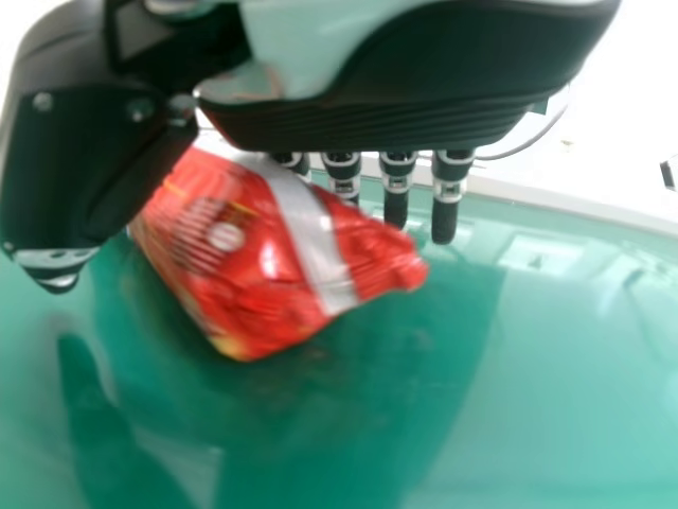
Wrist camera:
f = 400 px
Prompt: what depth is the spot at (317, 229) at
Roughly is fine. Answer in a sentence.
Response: The spot at (317, 229) sits 0.13m from the camera.

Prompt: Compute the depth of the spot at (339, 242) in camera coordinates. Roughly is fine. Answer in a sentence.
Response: In this image, the depth of the spot at (339, 242) is roughly 0.13m.

